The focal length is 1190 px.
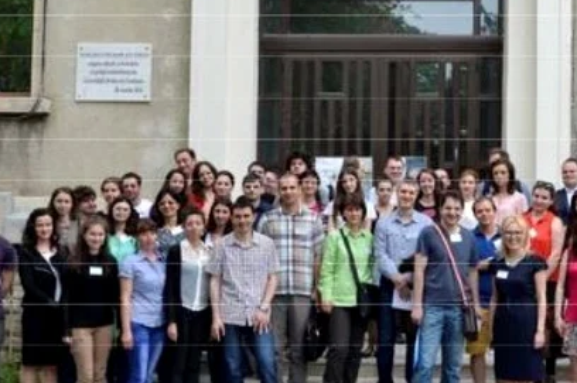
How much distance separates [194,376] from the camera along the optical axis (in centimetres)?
923

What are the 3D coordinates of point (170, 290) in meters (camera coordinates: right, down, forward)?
(-0.90, 0.76, 9.17)

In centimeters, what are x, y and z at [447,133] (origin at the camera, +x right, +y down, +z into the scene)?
(157, -57, 1172)

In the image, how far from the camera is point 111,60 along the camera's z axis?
456 inches

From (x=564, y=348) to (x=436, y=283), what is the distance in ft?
3.66

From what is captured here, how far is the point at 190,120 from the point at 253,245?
2.65m

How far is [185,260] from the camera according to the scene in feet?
30.1

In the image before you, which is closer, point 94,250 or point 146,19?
point 94,250

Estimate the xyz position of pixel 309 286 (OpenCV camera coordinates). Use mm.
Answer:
(159, 731, 9194)

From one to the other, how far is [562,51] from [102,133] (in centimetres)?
445

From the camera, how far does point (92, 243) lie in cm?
913

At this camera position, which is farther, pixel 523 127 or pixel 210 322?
pixel 523 127

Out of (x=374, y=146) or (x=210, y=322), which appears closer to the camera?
(x=210, y=322)

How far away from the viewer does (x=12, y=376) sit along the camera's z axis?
10.6 meters

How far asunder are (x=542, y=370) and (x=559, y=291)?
618 mm

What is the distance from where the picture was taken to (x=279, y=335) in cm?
928

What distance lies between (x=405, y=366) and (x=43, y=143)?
428 cm

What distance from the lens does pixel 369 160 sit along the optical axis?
11.7m

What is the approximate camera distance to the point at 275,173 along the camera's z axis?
10145 millimetres

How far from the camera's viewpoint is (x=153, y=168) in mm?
11514

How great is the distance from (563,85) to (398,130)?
5.48 ft
